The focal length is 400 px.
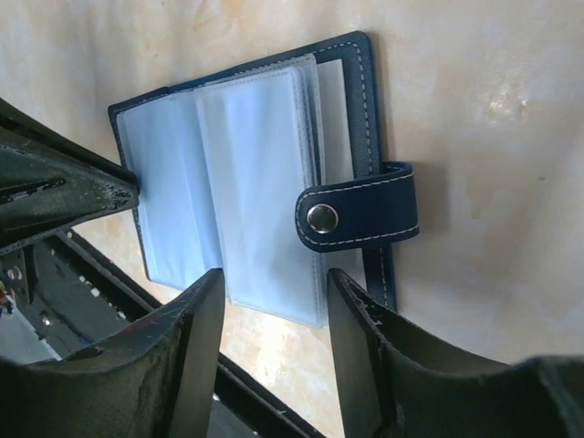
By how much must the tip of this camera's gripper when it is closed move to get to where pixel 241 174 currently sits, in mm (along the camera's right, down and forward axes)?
(-14, -39, 7)

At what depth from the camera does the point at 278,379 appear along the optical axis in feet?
0.652

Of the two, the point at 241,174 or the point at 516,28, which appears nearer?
the point at 516,28

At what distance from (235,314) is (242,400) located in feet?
0.208

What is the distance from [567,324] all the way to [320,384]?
0.346ft

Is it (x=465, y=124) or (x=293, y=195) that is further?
(x=293, y=195)

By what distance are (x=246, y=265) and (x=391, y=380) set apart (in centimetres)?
10.8

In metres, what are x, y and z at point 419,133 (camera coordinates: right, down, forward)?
(0.040, -0.027, 0.126)

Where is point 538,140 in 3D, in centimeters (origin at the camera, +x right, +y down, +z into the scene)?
(6.7, -2.2, 10.8)

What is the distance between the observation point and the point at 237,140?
5.98 inches

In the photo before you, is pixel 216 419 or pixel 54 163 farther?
pixel 216 419

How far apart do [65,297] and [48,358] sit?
4.28 inches

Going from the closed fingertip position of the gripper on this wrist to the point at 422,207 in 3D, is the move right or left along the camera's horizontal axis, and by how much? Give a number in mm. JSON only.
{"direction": "right", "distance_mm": 50}

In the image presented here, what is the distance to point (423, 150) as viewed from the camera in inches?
4.98

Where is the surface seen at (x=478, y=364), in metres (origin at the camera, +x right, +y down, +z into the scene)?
(0.031, 0.025, 0.066)

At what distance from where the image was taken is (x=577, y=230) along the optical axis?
10.8 cm

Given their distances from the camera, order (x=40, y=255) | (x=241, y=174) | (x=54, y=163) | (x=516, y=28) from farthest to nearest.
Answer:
(x=40, y=255)
(x=54, y=163)
(x=241, y=174)
(x=516, y=28)

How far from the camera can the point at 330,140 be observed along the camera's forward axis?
134 mm

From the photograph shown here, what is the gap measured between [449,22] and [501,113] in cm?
3.0

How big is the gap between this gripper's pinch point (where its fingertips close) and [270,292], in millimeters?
17

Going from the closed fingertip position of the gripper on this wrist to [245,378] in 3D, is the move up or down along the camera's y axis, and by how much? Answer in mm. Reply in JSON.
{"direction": "down", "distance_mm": 69}

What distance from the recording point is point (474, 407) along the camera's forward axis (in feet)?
0.146

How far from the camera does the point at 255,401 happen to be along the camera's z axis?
0.225 meters

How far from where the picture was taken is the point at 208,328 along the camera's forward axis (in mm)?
114

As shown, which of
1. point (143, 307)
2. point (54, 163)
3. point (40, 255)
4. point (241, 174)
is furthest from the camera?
point (40, 255)

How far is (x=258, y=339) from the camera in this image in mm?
199

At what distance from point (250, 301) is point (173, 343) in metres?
0.096
